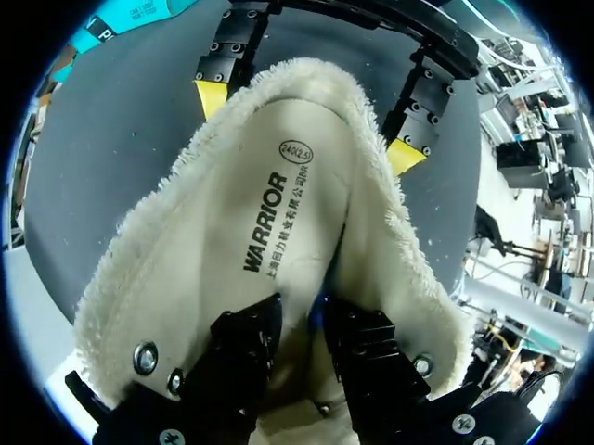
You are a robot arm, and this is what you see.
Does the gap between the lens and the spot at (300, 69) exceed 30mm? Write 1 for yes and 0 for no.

1

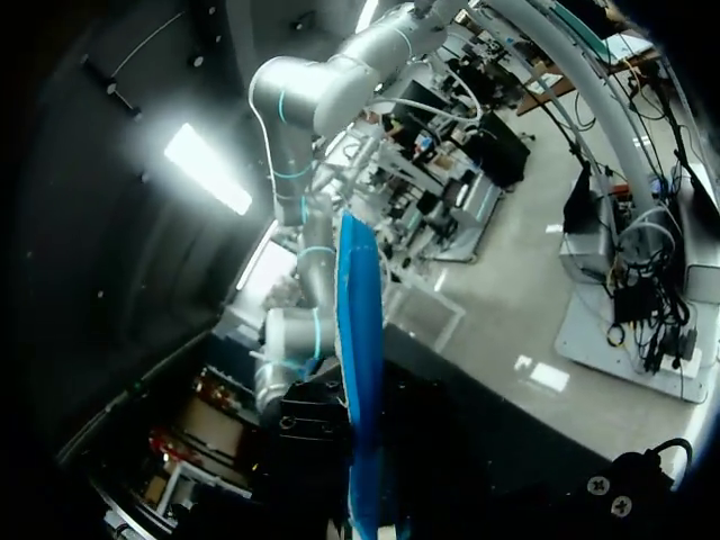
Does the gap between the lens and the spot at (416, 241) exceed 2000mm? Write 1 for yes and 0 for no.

1

